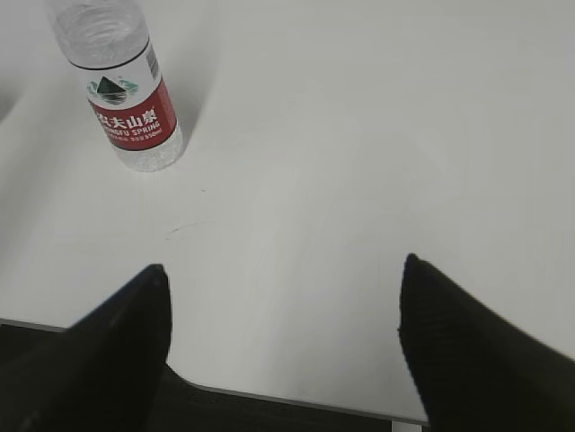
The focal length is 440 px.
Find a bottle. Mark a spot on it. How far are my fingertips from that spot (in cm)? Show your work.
Where the fingertips would meet: pixel (285, 292), depth ≈ 12.1 cm
Bottle: pixel (102, 38), depth ≈ 31.0 cm
Ahead = object depth - fingertip depth = 31.0 - 12.1 = 18.9 cm
Right of the fingertips ≈ -12.9 cm
Down from the fingertips ≈ -13.8 cm
Total distance = √(ahead² + right² + down²) = √(18.9² + (-12.9)² + (-13.8)²) = 26.7 cm
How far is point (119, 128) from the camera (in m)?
0.371
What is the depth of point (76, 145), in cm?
44.7
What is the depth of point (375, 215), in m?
0.392
